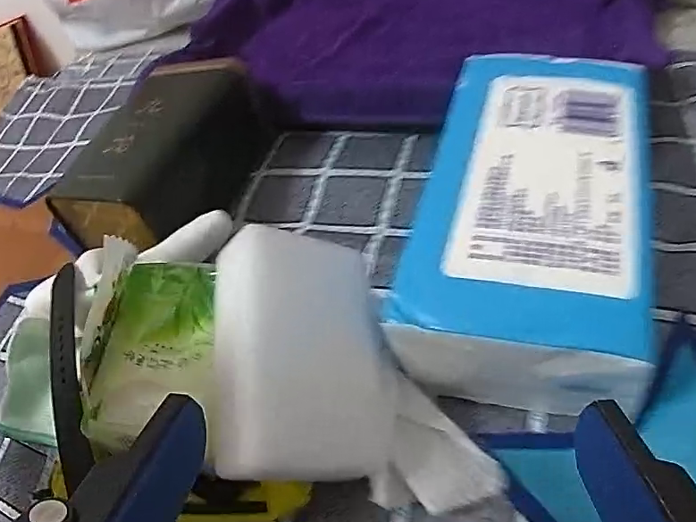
The white sponge block at (300, 365) — how wide is it in reality? [inches]
2.2 inches

how big is the white sponge block at (300, 365) lengthwise
[inches]
3.2 inches

I'd like to know the distance between the blue tissue pack at (524, 283) and the white sponge block at (300, 365). [inches]
3.0 inches

